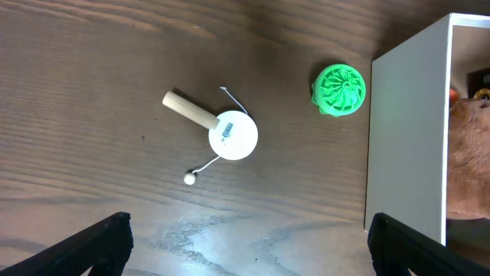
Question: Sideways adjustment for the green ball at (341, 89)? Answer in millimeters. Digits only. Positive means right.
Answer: 93

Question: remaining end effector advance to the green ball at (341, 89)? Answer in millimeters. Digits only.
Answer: 171

